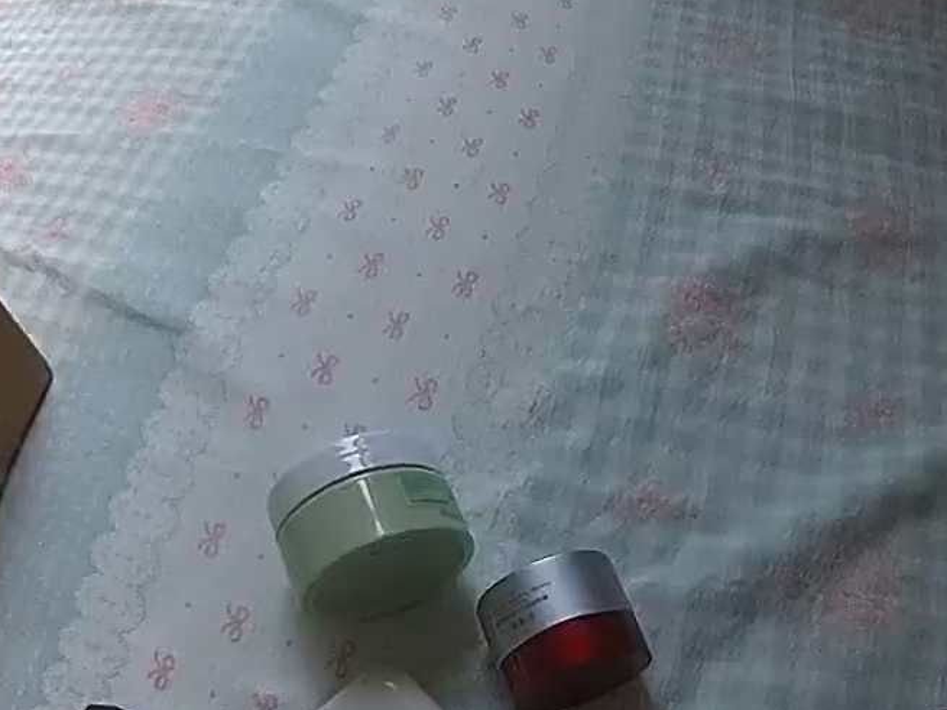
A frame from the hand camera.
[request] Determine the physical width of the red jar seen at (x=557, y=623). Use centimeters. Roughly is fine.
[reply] ~5 cm
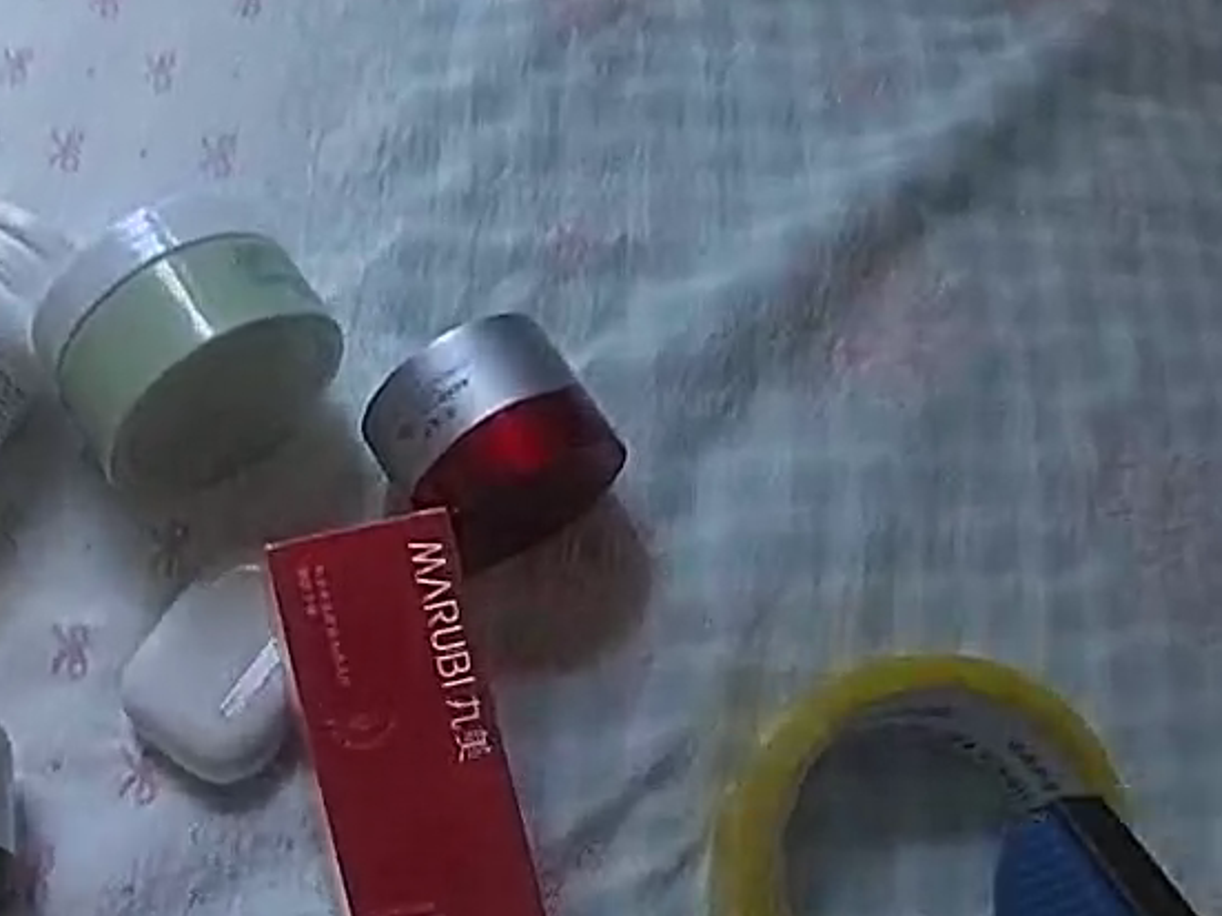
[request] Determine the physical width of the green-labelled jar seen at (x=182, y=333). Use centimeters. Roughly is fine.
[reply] ~6 cm
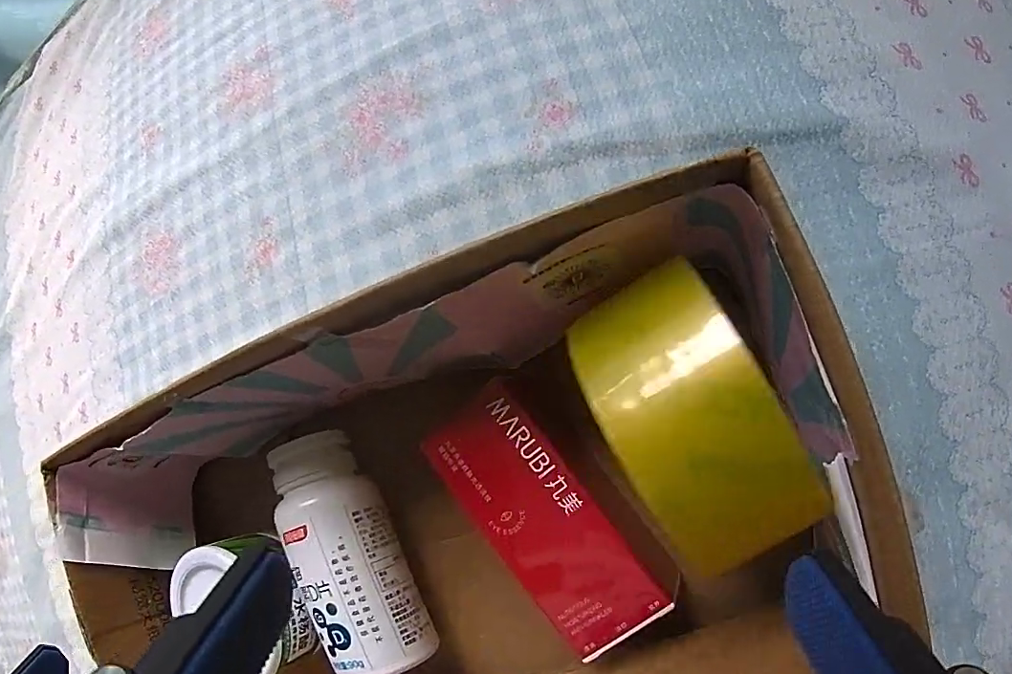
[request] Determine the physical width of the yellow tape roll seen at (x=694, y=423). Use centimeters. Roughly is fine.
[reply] ~4 cm
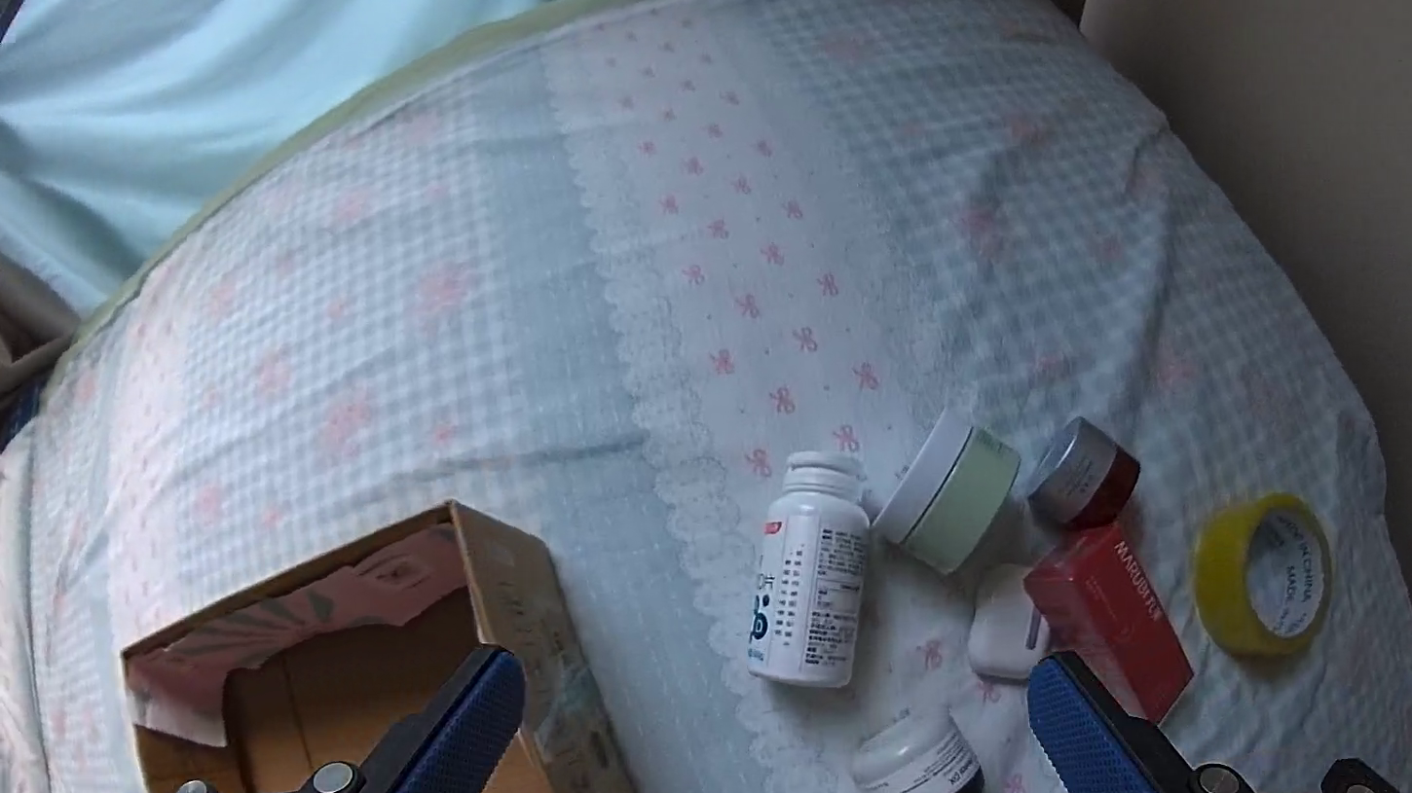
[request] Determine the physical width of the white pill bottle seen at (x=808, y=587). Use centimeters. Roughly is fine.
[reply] ~5 cm
